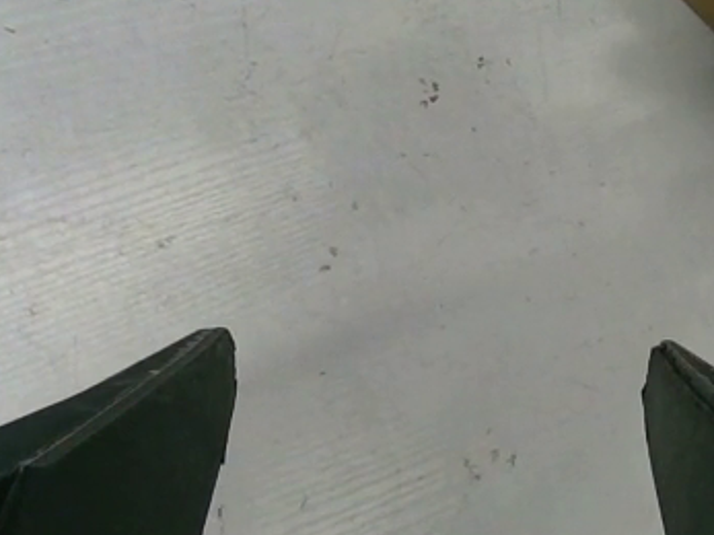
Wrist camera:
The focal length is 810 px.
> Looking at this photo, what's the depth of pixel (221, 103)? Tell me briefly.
Seen from the camera, pixel (221, 103) lies at a depth of 31.2 centimeters.
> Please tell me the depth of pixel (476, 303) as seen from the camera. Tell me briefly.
In camera coordinates, pixel (476, 303) has a depth of 32.3 centimeters.
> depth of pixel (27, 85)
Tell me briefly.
Looking through the camera, pixel (27, 85) is about 30.1 centimeters away.
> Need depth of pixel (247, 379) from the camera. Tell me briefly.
Looking through the camera, pixel (247, 379) is about 30.7 centimeters away.
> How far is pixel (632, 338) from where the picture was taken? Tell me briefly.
Pixel (632, 338) sits 33.3 centimeters from the camera.
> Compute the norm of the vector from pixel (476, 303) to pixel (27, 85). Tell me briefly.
Measured point to point, pixel (476, 303) and pixel (27, 85) are 18.3 centimeters apart.
